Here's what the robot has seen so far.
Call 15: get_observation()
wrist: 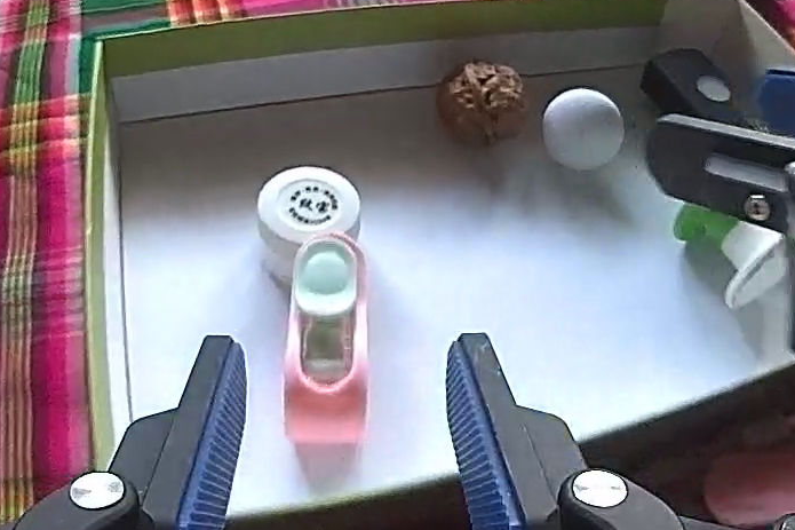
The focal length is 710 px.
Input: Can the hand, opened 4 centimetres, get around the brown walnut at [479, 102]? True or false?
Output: true
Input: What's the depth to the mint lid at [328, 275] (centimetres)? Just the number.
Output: 16.2
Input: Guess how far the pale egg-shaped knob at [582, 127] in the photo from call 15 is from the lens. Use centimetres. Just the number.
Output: 21.0
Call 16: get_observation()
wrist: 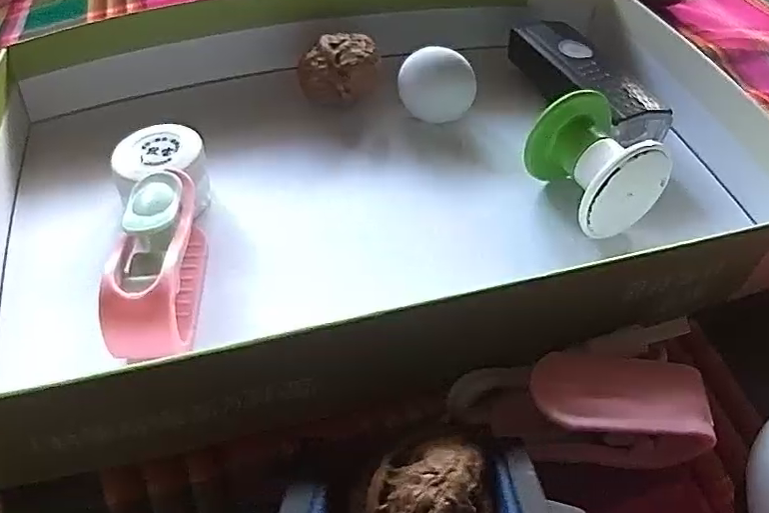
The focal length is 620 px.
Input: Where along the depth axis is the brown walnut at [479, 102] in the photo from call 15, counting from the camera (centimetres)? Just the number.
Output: 21.2
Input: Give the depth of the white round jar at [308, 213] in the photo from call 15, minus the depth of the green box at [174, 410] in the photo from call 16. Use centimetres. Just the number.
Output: 6.8
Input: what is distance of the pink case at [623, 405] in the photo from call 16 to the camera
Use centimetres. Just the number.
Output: 11.8
